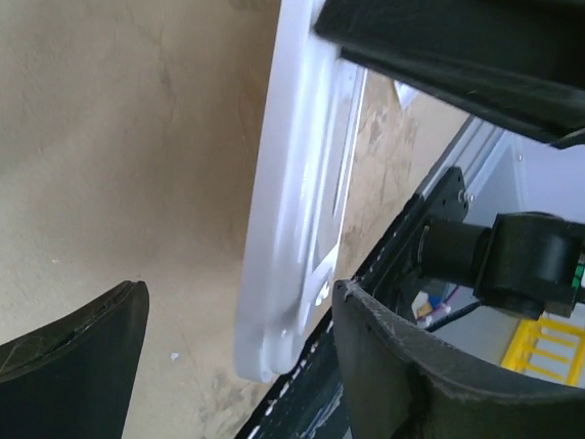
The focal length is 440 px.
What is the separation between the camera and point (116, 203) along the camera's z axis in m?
0.22

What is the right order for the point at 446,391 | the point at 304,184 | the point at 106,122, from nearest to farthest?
1. the point at 446,391
2. the point at 304,184
3. the point at 106,122

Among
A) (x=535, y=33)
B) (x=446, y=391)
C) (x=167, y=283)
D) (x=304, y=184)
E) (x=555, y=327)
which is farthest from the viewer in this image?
(x=555, y=327)

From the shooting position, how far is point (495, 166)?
59.5cm

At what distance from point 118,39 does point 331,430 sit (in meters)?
0.36

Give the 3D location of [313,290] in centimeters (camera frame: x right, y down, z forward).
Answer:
(0.8, 2.7, 16.9)

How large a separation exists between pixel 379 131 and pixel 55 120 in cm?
27.4

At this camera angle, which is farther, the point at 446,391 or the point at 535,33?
the point at 535,33

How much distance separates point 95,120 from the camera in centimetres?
20.9

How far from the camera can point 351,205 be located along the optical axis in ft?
1.25

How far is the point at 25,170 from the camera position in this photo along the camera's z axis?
0.620 ft

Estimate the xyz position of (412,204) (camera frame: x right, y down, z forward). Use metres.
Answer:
(0.122, -0.016, 0.461)

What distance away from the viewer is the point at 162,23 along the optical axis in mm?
226

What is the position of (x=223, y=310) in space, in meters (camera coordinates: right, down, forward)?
(-0.047, 0.061, 0.292)

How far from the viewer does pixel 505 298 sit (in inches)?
15.08

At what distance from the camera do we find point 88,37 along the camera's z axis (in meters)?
0.20

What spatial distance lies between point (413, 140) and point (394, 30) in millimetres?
327

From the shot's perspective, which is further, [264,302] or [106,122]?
[106,122]

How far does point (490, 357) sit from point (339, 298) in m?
0.67

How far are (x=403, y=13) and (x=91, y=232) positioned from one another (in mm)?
174

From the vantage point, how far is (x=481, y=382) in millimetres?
69

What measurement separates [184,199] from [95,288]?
0.229ft
